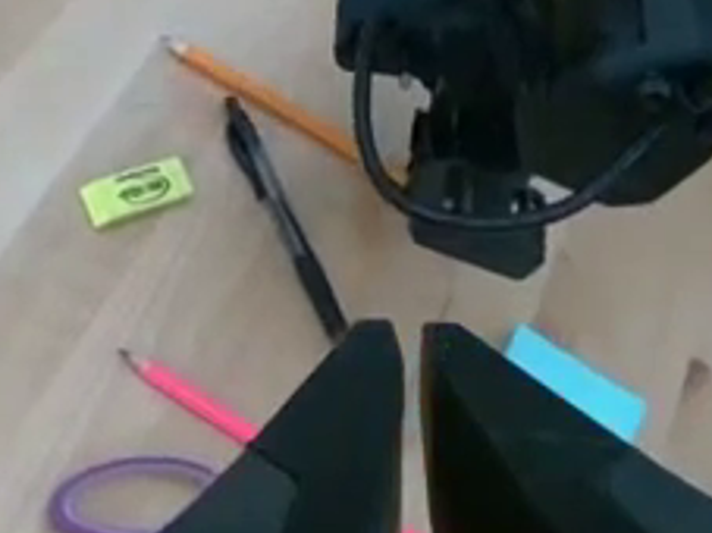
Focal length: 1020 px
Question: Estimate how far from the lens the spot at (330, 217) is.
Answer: It's roughly 498 millimetres from the lens.

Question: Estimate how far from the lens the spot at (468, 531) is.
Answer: It's roughly 87 millimetres from the lens.

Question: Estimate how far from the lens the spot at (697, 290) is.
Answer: It's roughly 586 millimetres from the lens.

